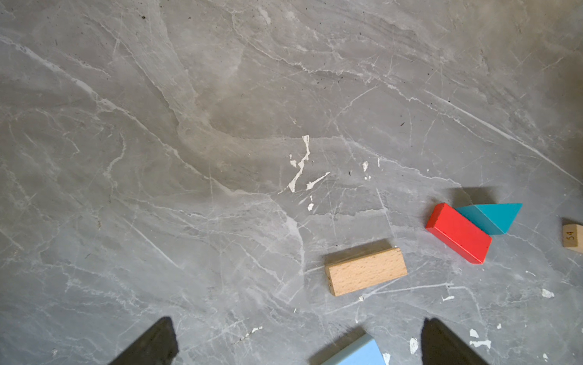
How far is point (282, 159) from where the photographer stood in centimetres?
26.6

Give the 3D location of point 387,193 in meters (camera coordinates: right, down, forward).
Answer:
(0.102, 0.011, 0.273)

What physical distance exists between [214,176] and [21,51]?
21.5cm

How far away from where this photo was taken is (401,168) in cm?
28.3

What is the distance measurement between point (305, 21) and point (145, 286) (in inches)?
12.23

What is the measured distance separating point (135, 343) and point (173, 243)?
0.539 ft

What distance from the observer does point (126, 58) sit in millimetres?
266

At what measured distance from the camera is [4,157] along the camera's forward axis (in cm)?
22.6

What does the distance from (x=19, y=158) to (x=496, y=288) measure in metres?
0.47

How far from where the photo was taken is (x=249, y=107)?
0.27m

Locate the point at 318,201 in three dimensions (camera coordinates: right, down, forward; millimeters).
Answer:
(27, 18, 260)

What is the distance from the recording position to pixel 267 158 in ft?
0.86

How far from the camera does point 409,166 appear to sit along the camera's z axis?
0.28 m

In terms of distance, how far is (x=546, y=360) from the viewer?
254 millimetres

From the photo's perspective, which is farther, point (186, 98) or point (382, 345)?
point (186, 98)

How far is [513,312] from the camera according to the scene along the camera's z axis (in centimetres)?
26.1

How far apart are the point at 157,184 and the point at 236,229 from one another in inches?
3.27

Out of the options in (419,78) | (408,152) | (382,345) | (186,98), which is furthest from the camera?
(419,78)

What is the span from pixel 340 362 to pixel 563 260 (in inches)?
10.95

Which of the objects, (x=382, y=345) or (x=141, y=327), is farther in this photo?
(x=382, y=345)

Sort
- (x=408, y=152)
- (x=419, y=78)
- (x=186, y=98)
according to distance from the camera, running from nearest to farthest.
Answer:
(x=186, y=98)
(x=408, y=152)
(x=419, y=78)

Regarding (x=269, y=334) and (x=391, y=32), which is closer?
(x=269, y=334)

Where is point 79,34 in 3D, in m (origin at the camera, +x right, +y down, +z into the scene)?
(-0.213, -0.139, 0.265)
